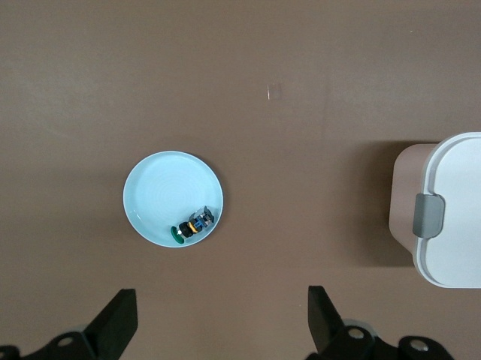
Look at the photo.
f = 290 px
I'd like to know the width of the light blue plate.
About 18.5 centimeters

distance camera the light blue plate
About 55.3 centimeters

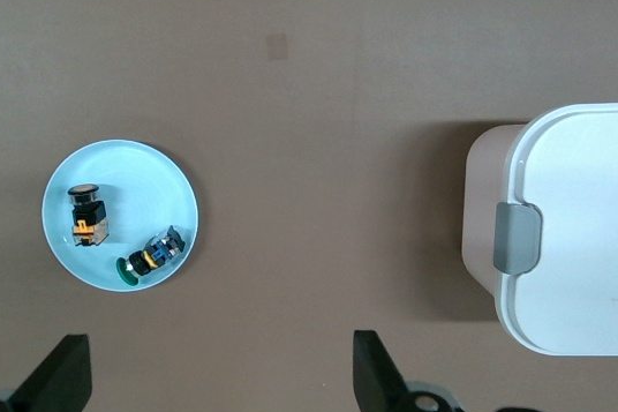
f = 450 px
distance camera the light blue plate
About 54.4 centimeters

